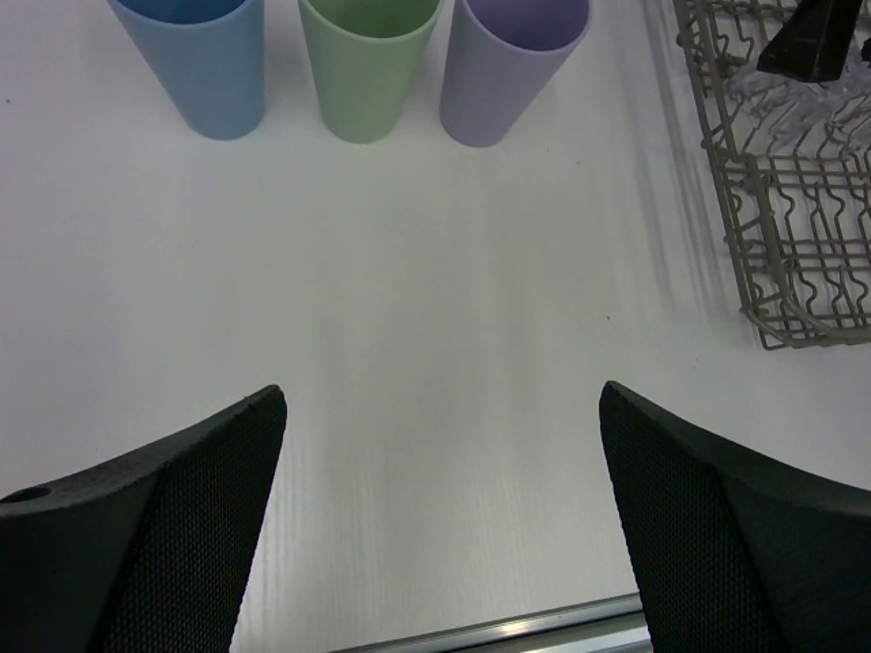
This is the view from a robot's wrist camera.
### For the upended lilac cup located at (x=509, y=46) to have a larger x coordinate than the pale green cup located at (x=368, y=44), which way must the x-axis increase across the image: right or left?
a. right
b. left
a

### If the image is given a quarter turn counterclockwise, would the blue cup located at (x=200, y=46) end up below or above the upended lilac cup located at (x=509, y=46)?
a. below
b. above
a

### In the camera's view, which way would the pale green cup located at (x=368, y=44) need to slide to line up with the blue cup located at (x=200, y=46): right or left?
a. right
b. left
b

